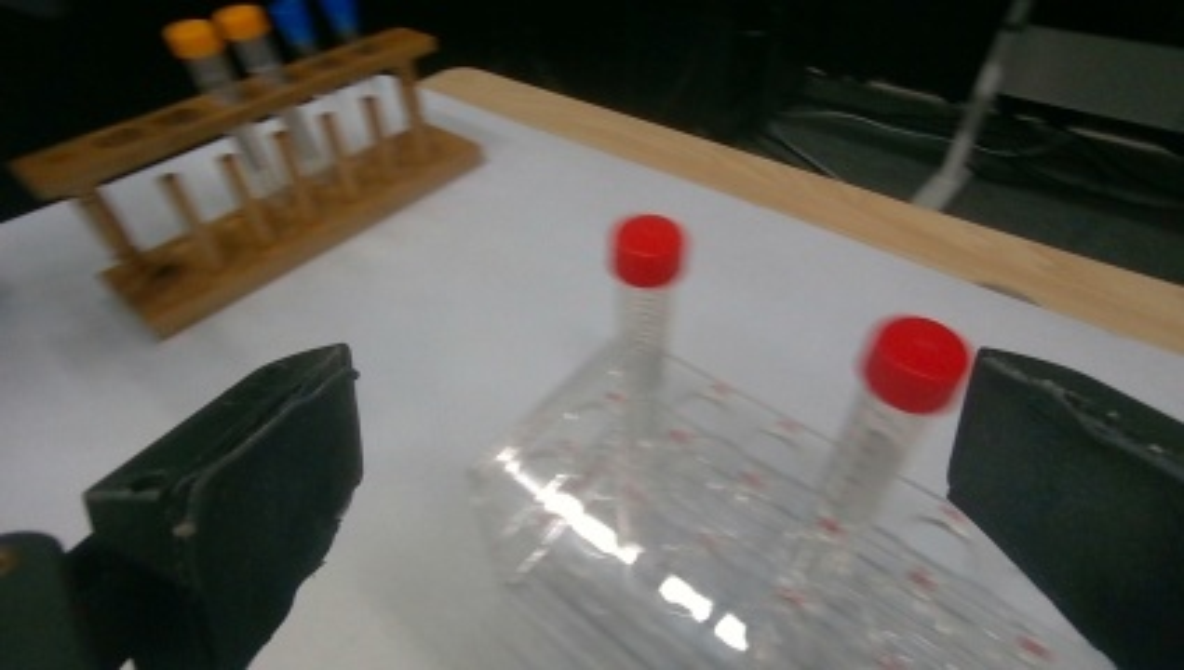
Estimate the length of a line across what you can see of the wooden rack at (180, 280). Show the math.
Physical span ≈ 9.6 cm
Opposite edges: (221, 100), (289, 265)
Span in the image = √((289 - 221)² + (265 - 100)²) = 178 px
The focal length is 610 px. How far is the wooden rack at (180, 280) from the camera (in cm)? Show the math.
Distance = focal length · physical span / span in the image = 610 · 9.6 / 178 = 32.9 cm
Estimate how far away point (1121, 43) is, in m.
1.23
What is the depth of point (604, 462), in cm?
17.9
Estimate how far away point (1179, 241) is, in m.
1.37
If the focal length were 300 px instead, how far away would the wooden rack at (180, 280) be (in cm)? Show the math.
Distance = focal length · physical span / span in the image = 300 · 9.6 / 178 = 16.2 cm
